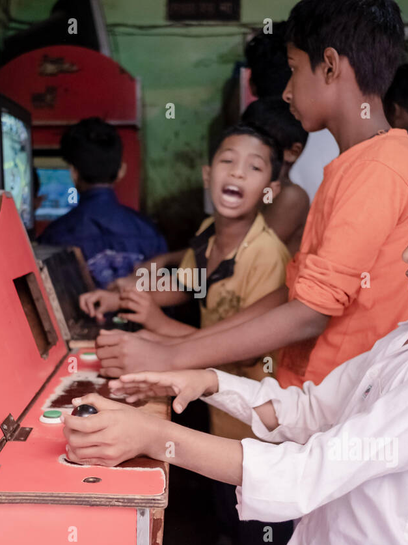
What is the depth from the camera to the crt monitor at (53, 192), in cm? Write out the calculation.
Edge pixels: (52, 156), (52, 220)
True size parallel to the image plane: about 37.0 cm
Size in the image = 220 - 156 = 64 px
Focal length: about 660 px
Distance = focal length * true size / size in the image = 660 * 37.0 / 64 = 381.6 cm
